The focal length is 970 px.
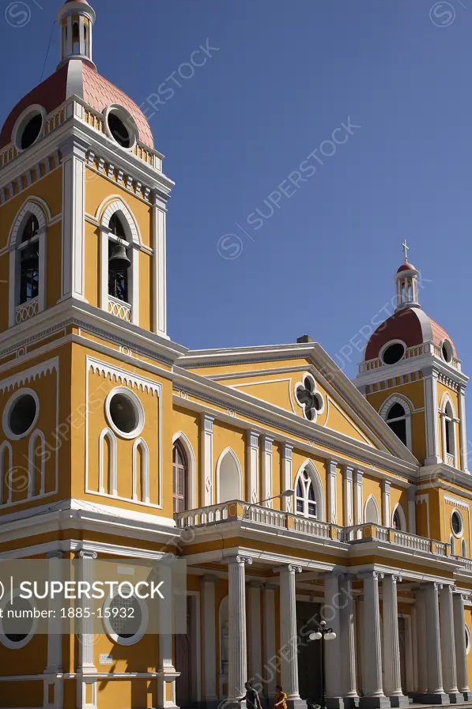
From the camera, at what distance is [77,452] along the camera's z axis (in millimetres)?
24784

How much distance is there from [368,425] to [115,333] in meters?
16.2

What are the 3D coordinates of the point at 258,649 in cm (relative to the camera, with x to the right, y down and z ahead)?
(73, 943, 3112)

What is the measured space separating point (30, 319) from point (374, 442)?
60.7 feet

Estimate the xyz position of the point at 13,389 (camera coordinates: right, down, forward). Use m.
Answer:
(-6.22, 0.97, 27.07)

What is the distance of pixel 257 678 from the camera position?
3067 centimetres

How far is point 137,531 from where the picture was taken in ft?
84.7

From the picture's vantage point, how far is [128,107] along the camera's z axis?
97.1 ft

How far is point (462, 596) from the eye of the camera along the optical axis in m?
39.6

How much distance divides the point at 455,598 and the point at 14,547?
19076mm

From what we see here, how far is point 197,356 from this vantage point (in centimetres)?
3116

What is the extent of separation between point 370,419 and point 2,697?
65.0ft

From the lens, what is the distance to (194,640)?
1150 inches

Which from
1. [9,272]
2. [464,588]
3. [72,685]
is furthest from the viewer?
[464,588]

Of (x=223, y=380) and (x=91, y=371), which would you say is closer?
(x=91, y=371)

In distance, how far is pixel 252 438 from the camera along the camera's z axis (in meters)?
32.7

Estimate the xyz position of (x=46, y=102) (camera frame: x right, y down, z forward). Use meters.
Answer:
(-5.57, -7.40, 28.28)

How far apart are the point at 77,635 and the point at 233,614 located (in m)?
4.59

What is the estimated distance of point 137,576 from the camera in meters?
26.0

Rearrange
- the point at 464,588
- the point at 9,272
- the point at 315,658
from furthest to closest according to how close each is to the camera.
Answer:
the point at 464,588 → the point at 315,658 → the point at 9,272

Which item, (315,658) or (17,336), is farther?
(315,658)

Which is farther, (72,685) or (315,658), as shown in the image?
(315,658)

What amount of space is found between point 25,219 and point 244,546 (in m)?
11.4
